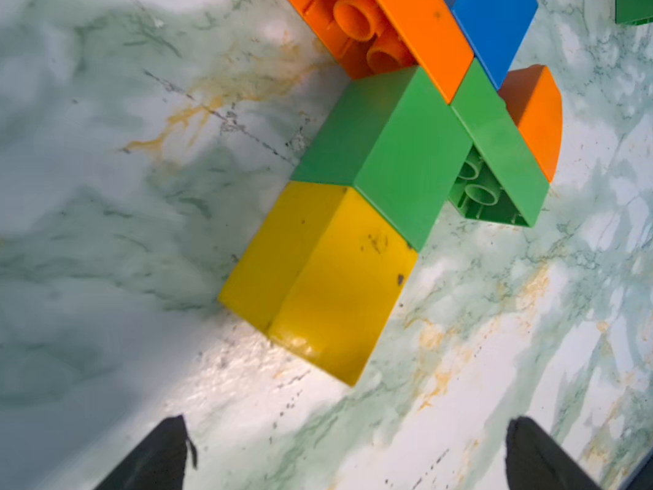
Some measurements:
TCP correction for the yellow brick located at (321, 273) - left by 0.4 cm; up by 2.8 cm
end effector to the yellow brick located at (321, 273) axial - 2.2 cm
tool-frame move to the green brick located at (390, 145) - right by 1.4 cm; up by 5.1 cm; forward by 4.5 cm
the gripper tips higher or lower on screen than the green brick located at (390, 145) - lower
